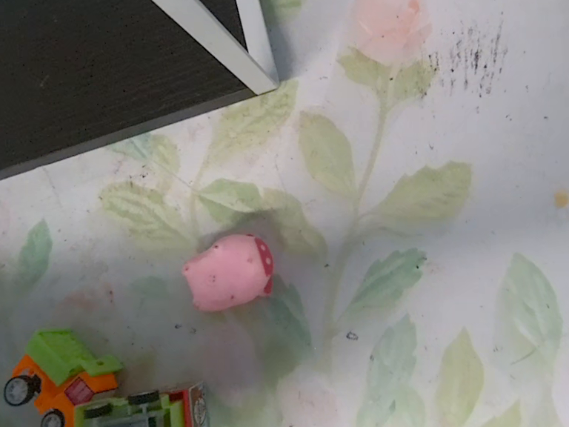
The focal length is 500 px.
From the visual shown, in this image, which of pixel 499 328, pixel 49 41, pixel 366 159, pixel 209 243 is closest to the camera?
pixel 499 328

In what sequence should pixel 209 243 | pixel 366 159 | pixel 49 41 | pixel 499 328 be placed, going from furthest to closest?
1. pixel 49 41
2. pixel 209 243
3. pixel 366 159
4. pixel 499 328

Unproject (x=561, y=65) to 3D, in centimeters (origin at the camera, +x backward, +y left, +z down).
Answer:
(-23.7, -14.6, -7.3)

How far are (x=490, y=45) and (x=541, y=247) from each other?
0.104 m

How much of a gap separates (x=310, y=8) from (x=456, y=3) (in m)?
0.081

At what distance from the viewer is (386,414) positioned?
9.89 inches

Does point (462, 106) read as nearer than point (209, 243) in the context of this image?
Yes

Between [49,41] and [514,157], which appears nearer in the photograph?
[514,157]

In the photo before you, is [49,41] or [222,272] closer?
[222,272]

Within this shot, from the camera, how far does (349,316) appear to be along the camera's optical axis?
26.1 centimetres

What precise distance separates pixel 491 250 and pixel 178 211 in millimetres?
170

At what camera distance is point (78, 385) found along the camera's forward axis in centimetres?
27.2

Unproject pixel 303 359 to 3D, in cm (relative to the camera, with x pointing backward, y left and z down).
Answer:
(-26.6, -1.3, 7.0)

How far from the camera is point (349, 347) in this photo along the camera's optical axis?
0.851 ft

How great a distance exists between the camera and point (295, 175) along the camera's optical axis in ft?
0.902

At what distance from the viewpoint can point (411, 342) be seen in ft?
0.821

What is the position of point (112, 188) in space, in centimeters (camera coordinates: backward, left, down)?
(-30.6, 9.2, -1.4)

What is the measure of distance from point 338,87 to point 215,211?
0.092 m

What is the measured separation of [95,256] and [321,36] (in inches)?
6.65

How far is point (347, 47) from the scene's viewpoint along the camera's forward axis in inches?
10.67

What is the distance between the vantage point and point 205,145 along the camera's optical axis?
291 mm

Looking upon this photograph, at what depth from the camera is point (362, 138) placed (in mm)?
265

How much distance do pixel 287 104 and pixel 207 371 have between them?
0.139 m
